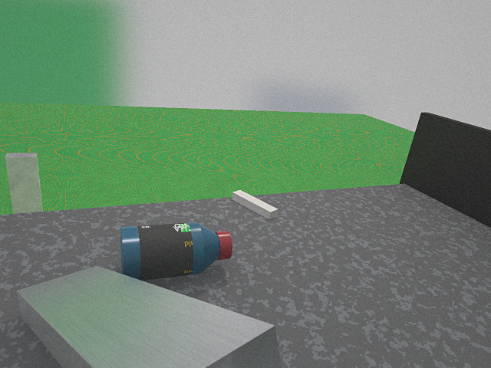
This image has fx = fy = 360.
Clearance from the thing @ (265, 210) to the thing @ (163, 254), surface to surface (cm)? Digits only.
12.4
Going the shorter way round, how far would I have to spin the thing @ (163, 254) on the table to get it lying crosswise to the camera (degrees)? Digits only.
20
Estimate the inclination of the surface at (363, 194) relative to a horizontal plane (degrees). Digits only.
0
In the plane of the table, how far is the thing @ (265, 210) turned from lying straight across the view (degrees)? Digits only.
44
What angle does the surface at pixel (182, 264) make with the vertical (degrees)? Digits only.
1
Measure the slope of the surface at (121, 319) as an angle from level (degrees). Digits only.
25
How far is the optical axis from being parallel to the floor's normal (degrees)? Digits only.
68
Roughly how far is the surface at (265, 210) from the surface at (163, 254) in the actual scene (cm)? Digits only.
20.8
